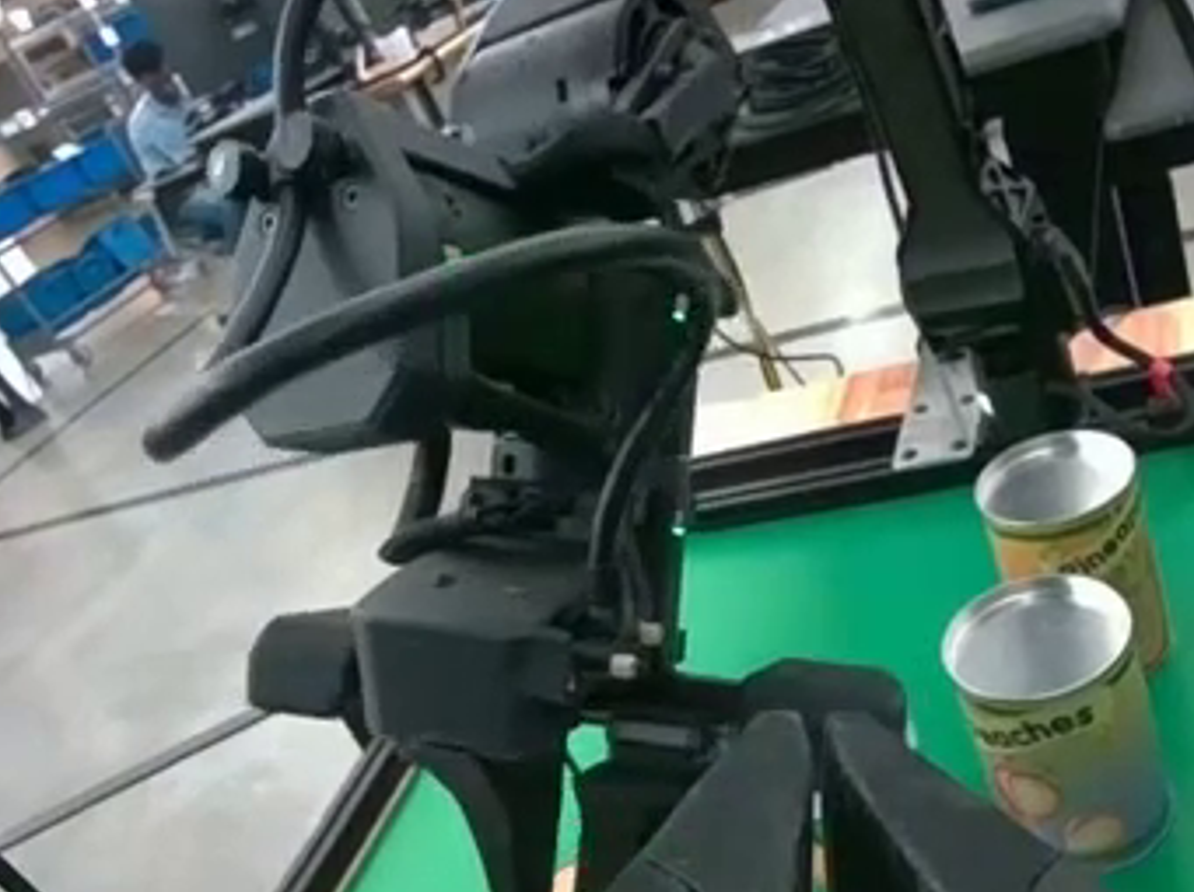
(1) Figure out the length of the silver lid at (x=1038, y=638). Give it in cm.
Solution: I make the silver lid at (x=1038, y=638) about 6.9 cm.
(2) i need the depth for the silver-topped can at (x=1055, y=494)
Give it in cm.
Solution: Somewhere near 47.7 cm.
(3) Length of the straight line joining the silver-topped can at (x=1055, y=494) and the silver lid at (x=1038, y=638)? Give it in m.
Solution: They're about 0.087 m apart.
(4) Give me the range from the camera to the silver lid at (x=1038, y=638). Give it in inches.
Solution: 16.4 in from the camera.
